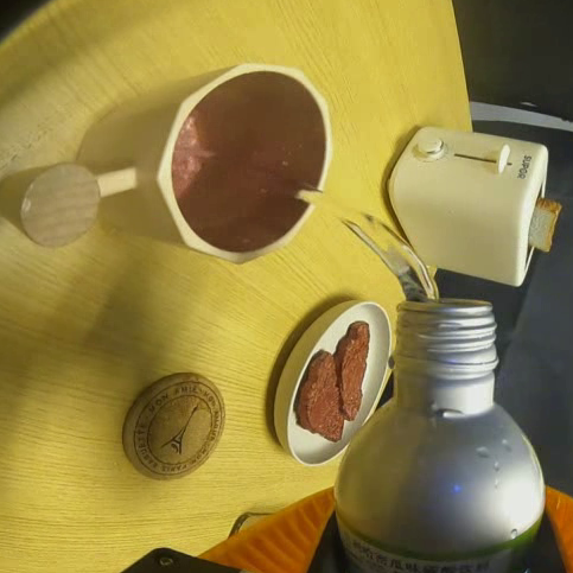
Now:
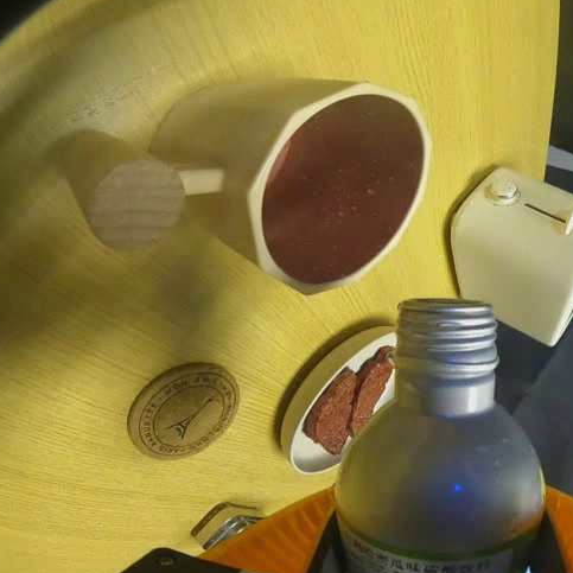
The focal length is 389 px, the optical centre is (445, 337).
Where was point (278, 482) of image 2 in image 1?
[288, 482]
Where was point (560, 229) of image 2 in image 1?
[493, 169]
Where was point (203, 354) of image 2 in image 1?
[176, 364]
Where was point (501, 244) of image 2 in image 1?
[439, 196]
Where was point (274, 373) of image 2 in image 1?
[251, 370]
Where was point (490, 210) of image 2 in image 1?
[421, 167]
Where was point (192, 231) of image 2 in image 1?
[129, 241]
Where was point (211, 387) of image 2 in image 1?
[193, 396]
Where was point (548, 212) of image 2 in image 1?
[478, 157]
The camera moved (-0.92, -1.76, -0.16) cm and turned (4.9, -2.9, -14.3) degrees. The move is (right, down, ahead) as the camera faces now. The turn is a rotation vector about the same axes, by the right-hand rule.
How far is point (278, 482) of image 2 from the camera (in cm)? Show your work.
Match in image 1: (288, 482)
Lens distortion: too large to triangulate
Depth by eye ≈ 38.7 cm
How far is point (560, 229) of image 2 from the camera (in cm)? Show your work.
Match in image 1: (493, 169)
Lens distortion: too large to triangulate
Depth by eye ≈ 37.5 cm
